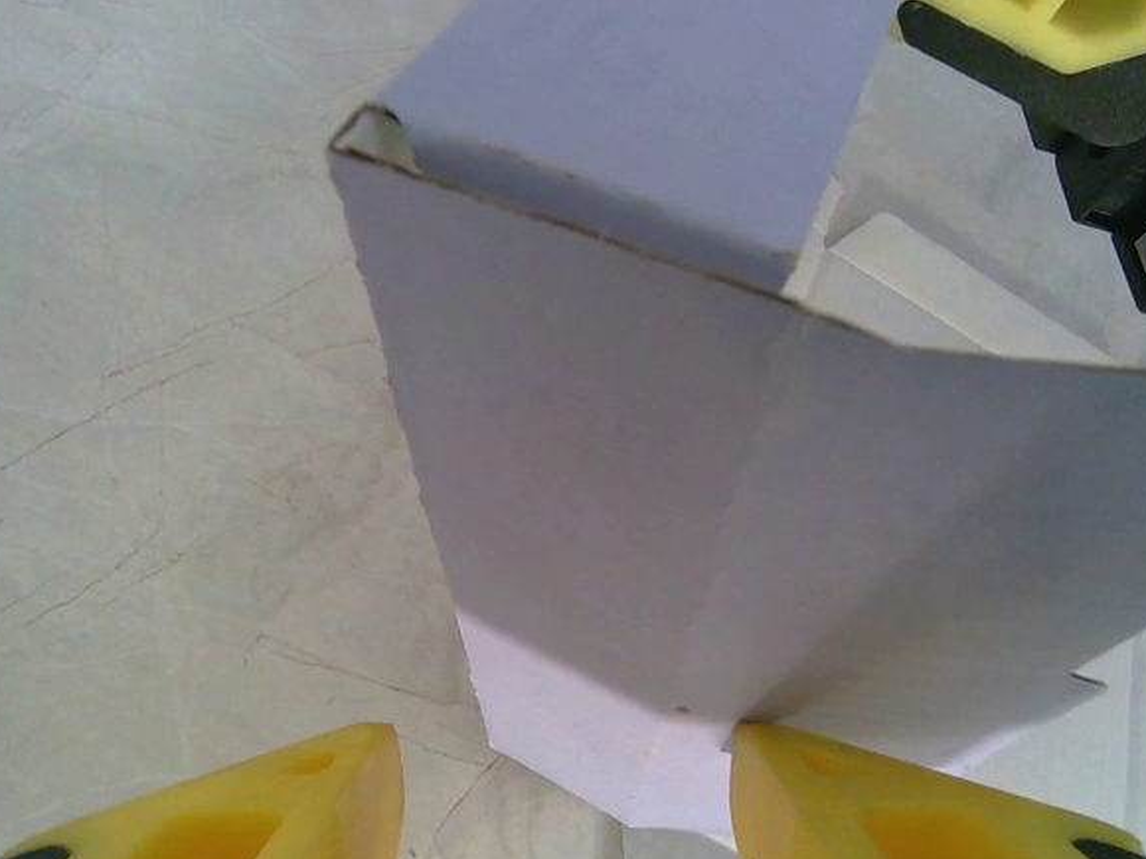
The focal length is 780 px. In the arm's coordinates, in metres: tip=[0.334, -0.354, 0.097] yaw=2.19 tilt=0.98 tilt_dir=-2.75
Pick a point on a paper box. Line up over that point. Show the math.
Paper box: pixel (720, 506)
Where the gripper would land: (449, 816)
Gap right in the picture ≈ -0.003 m
Gap up in the picture ≈ 0.013 m
Picture right, in the arm's axes = (cos(yaw), sin(yaw)) = (cos(2.19), sin(2.19)) = (-0.580, 0.814)
Picture up, in the arm's axes = (-sin(yaw), cos(yaw)) = (-0.814, -0.580)
Move = gap right * picture right + gap up * picture up = -0.003 * (-0.580, 0.814) + 0.013 * (-0.814, -0.580) = (-0.009, -0.010) m
Target = tip + move = (0.334, -0.354) + (-0.009, -0.010) = (0.325, -0.364) m
Distance to move = sqrt((-0.009)^2 + (-0.010)^2) = 0.013 m
Lined up before moving (within 0.02 m)? 0.013 < 0.02, so yes
